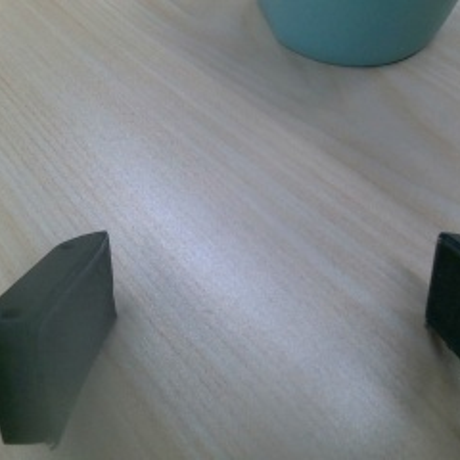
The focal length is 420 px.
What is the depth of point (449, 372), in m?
0.096
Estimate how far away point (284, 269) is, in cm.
10.9
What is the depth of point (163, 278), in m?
0.108
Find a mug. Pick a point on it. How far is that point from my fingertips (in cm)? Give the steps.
Where the fingertips would meet: at (266, 253), depth: about 11.2 cm
Mug: at (345, 33), depth: about 13.8 cm
Forward = object depth - fingertip depth = 13.8 - 11.2 = 2.6 cm
Right of the fingertips: about 2.9 cm
Down from the fingertips: about -7.2 cm
Total distance = sqrt(forward^2 + right^2 + down^2) = sqrt(2.6^2 + 2.9^2 + (-7.2)^2) = 8.2 cm
